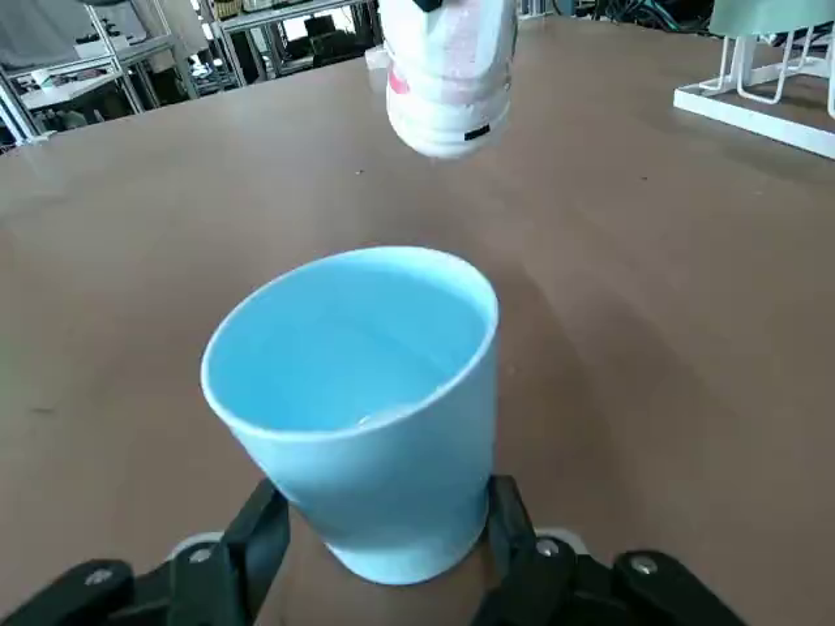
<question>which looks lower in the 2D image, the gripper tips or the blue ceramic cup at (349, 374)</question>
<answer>the gripper tips</answer>
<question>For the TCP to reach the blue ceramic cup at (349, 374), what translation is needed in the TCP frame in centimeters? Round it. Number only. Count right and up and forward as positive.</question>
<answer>(-2, 3, 3)</answer>
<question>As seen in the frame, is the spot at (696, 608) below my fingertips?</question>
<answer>yes</answer>
